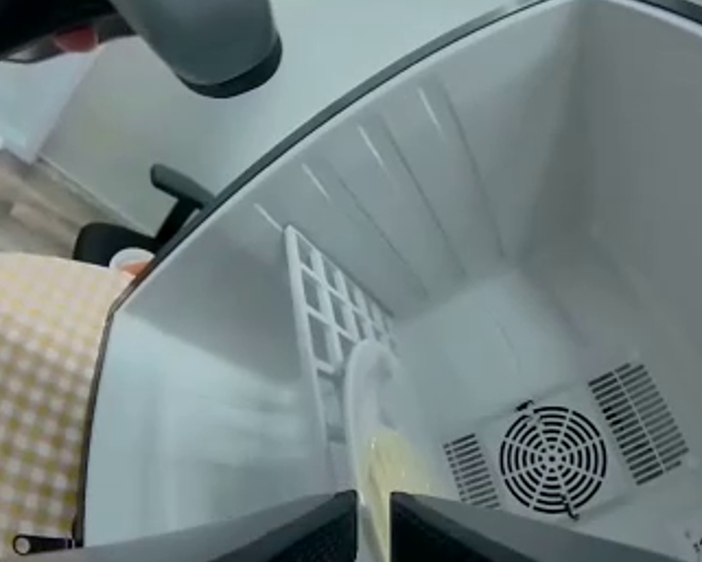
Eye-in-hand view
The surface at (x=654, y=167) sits 15 cm from the camera.
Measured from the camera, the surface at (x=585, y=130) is 20 cm away.
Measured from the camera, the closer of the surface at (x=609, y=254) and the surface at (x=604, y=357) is the surface at (x=604, y=357).
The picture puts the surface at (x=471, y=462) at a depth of 23 cm.
